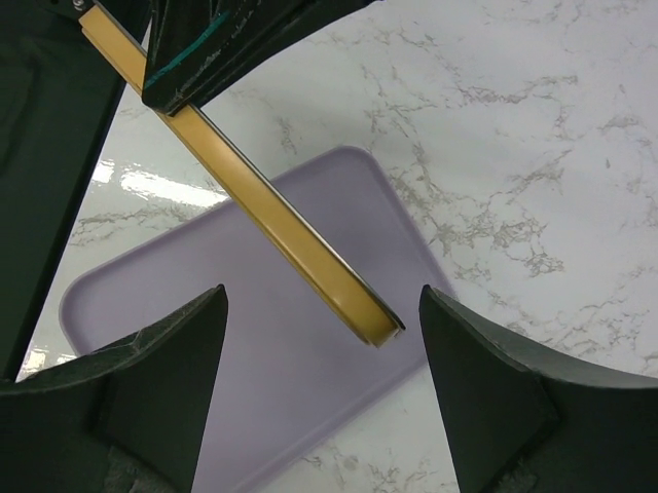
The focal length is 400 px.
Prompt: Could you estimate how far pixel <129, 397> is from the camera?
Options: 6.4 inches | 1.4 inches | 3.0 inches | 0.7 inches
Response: 3.0 inches

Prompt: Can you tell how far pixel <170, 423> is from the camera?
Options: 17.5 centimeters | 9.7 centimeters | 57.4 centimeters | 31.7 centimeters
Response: 9.7 centimeters

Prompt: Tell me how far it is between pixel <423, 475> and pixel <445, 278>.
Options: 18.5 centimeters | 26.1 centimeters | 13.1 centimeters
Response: 18.5 centimeters

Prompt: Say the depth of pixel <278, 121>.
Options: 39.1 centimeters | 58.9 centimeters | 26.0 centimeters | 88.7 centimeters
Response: 39.1 centimeters

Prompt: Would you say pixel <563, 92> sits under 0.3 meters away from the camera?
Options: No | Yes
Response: No

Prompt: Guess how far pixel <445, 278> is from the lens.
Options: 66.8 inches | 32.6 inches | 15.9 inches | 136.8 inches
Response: 15.9 inches

